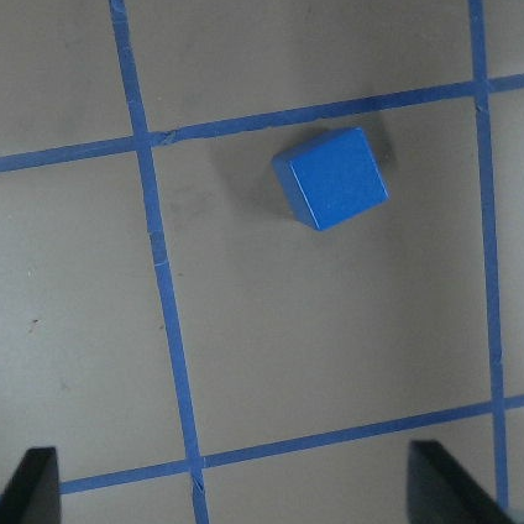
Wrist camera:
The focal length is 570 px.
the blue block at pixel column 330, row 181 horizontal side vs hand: right
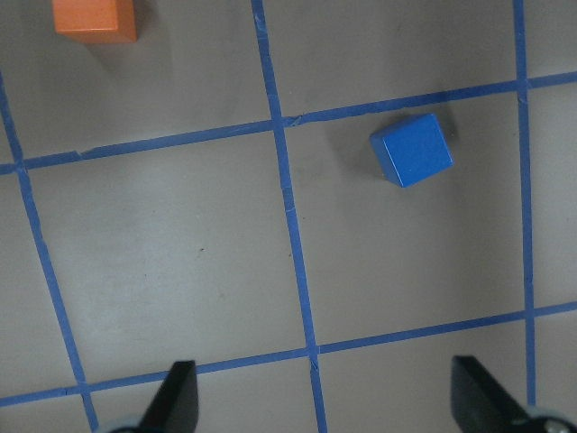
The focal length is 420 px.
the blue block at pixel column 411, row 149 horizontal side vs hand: right
